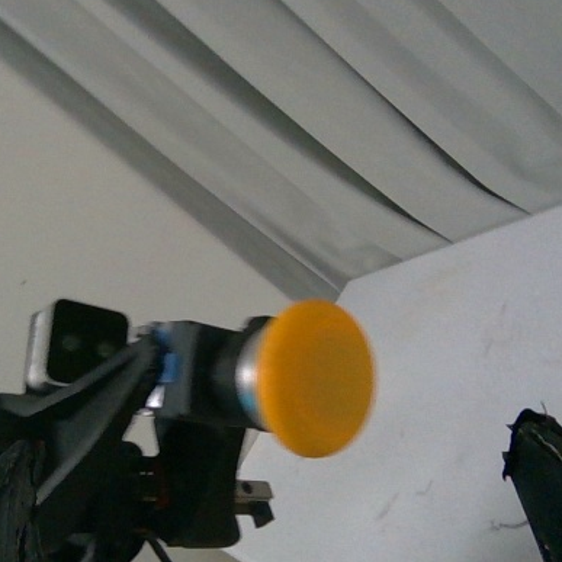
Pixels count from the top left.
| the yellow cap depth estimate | 131 millimetres |
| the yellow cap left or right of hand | Right |
